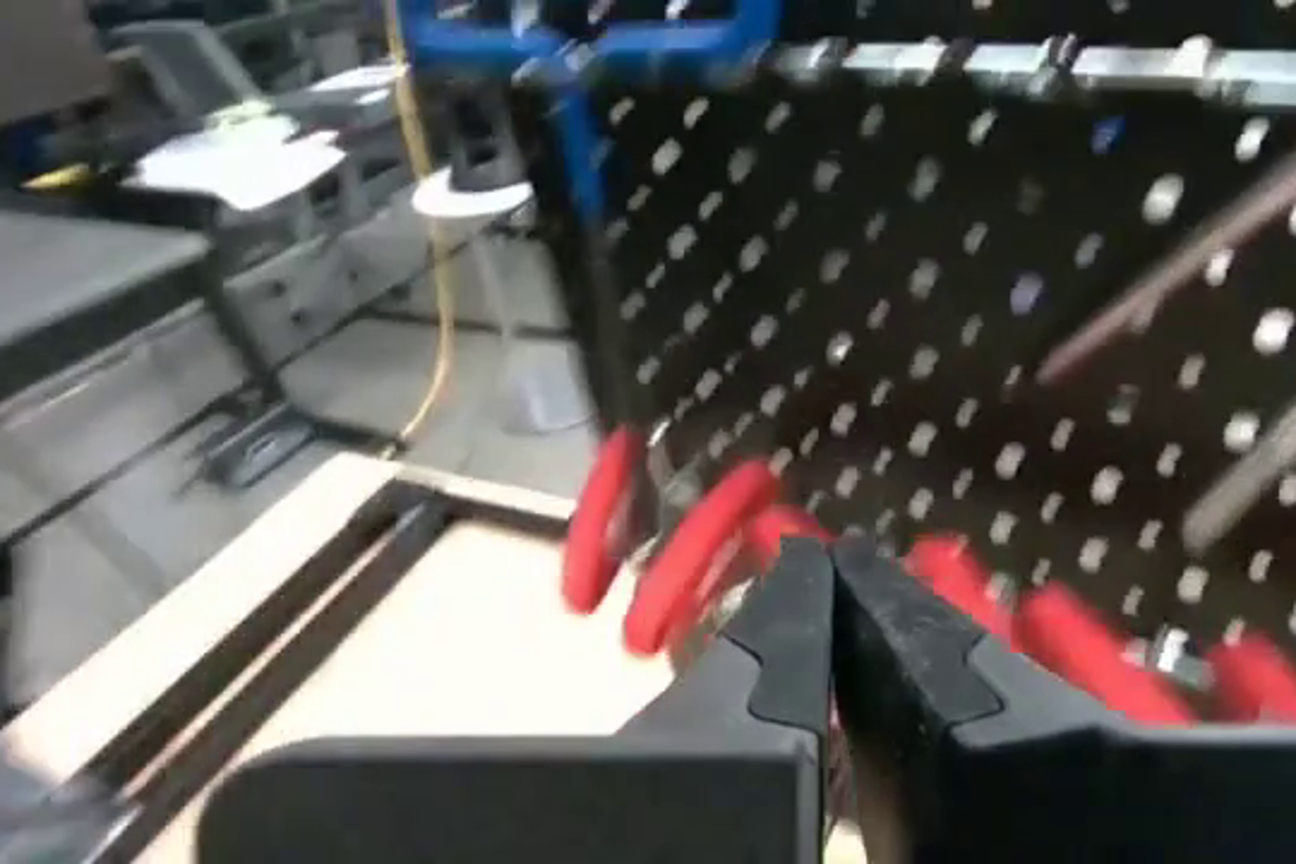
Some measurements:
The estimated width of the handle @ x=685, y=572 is 2 cm.
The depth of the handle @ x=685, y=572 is 22 cm.
